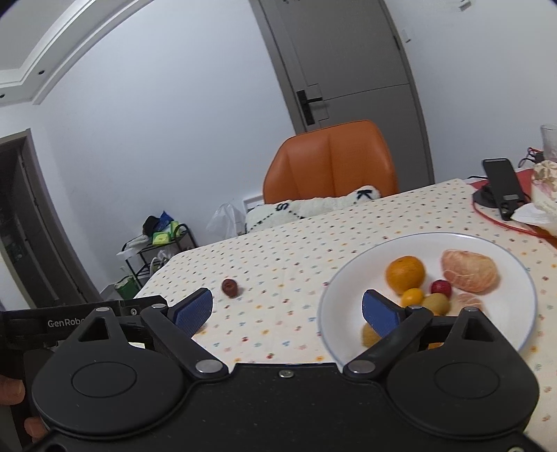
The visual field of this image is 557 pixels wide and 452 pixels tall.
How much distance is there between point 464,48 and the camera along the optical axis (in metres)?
0.705

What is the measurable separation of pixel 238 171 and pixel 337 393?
177.5cm

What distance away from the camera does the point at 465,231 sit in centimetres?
30.8

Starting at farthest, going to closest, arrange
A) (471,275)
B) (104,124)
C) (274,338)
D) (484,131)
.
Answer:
1. (104,124)
2. (484,131)
3. (274,338)
4. (471,275)

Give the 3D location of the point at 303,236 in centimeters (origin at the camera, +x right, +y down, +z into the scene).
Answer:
(3.1, 1.3, 47.1)

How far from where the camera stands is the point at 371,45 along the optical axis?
129.6 cm

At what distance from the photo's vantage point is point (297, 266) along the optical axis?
386mm

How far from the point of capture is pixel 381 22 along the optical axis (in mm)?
1213

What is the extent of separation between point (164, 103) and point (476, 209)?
1911mm

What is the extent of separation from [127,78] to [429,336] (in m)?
2.246

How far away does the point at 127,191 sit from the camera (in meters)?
1.854

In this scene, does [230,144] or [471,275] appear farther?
[230,144]

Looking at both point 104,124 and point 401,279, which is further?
point 104,124

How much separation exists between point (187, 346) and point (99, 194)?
2489 millimetres

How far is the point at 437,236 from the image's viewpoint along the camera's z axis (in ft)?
0.859

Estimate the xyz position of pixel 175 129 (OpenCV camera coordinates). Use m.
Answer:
(-0.793, -0.714, 1.637)

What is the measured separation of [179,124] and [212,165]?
39.8cm

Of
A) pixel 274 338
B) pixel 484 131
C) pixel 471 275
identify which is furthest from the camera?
pixel 484 131

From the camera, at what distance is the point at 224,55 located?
1409mm

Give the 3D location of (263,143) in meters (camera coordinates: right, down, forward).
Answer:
(-0.153, -0.573, 1.646)

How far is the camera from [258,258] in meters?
0.451

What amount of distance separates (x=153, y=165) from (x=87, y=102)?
0.963 m
